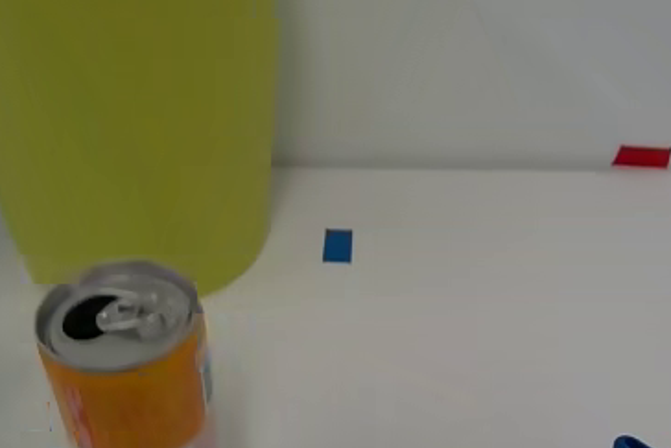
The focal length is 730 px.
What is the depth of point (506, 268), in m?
0.470
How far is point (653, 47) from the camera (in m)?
0.521
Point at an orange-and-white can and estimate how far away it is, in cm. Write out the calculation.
Position in the image: (128, 367)
Edges: (76, 446), (211, 401)
Apparent size = √((211 - 76)² + (446 - 401)²) = 142 px
Real size ≈ 4.5 cm
Distance = focal length × real size / apparent size = 730 × 4.5 / 142 = 23.1 cm
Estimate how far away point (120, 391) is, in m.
0.216
